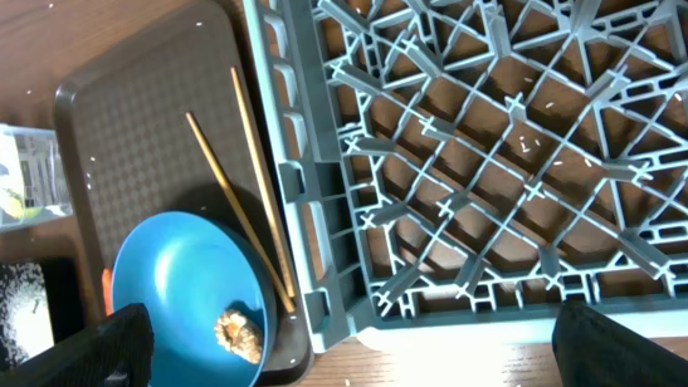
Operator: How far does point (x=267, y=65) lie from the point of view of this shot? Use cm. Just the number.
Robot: 29.5
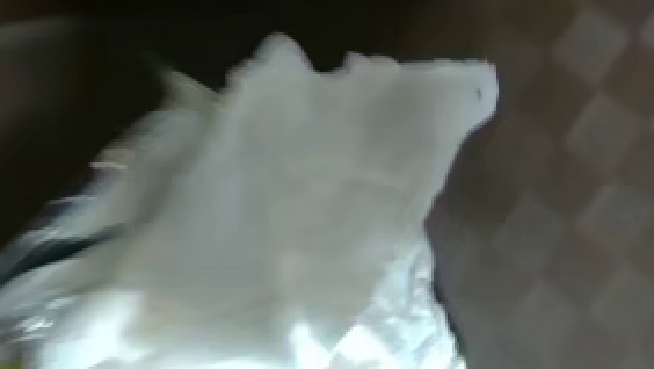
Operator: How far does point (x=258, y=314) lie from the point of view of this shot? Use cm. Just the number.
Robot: 11.0
